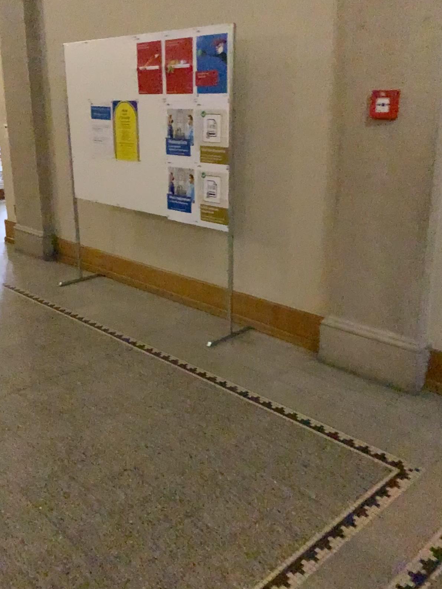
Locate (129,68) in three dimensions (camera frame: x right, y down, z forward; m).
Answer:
(-0.64, -1.60, 4.08)

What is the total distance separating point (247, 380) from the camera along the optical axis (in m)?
3.34

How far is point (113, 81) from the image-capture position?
13.9ft

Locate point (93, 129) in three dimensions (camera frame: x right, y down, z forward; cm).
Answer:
(-99, -128, 452)

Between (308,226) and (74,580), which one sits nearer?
(74,580)

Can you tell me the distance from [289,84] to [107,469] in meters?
2.38

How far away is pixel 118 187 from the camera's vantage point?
14.5 feet

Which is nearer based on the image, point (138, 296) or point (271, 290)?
point (271, 290)

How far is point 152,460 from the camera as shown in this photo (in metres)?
2.60

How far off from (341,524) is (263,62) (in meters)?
2.65

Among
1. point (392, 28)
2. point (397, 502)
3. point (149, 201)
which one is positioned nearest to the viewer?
point (397, 502)

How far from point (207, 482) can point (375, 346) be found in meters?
1.32

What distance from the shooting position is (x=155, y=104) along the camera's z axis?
396cm

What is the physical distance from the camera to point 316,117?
3.38 m

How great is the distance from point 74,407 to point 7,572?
109cm

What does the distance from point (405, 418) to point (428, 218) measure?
1.01 m

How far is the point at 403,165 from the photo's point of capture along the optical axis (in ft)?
9.79

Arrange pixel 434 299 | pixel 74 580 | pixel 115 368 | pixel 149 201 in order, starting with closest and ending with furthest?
1. pixel 74 580
2. pixel 434 299
3. pixel 115 368
4. pixel 149 201

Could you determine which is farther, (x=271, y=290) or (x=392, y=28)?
(x=271, y=290)

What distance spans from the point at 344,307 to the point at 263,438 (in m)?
1.01

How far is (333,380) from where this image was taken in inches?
132

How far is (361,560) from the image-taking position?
2.07 m

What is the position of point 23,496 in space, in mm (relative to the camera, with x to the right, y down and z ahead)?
(-779, 800, 2355)
